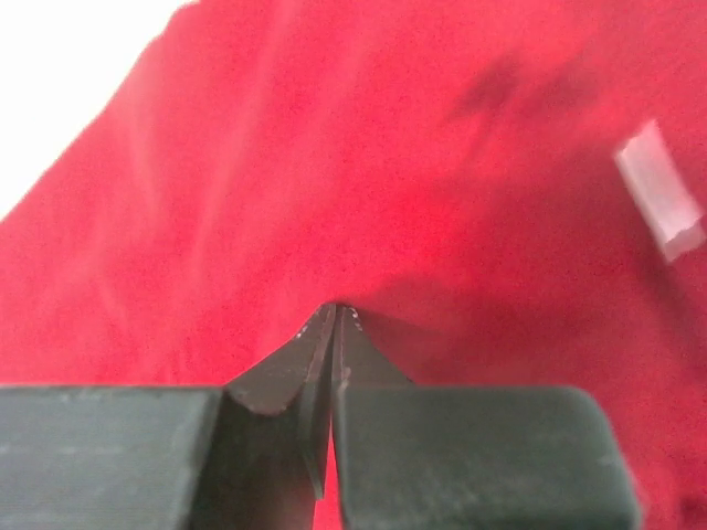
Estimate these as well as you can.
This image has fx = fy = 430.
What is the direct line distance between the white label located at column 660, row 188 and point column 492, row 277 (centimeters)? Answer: 5.1 centimeters
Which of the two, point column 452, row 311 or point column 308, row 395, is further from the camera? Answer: point column 452, row 311
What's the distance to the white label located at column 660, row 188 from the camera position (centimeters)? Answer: 11.8 centimeters
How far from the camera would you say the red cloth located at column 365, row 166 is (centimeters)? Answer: 14.1 centimeters
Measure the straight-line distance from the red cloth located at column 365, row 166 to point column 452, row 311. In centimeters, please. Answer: 5.5 centimeters
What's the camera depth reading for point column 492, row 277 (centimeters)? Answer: 13.5 centimeters
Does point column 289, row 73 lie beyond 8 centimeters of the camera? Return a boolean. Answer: true
